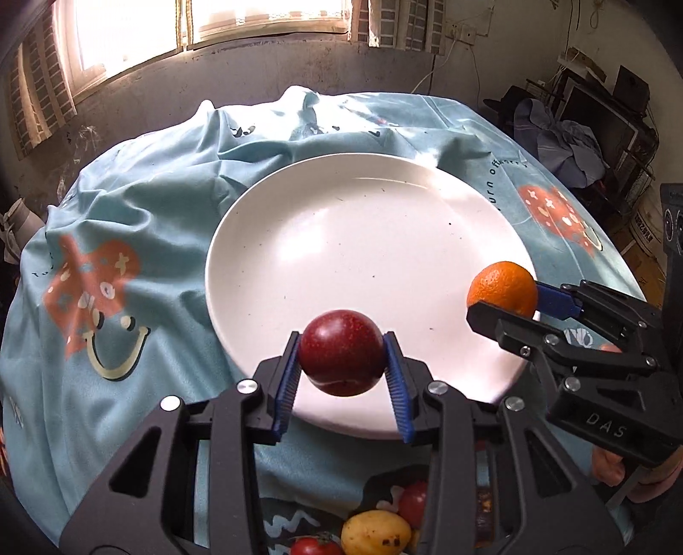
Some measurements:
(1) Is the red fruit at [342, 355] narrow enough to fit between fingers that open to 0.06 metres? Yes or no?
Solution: Yes.
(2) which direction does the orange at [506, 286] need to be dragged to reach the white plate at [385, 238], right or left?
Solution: left
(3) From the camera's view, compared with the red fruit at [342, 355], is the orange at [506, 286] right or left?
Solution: right
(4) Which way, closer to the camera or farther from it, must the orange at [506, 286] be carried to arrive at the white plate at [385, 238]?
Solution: farther
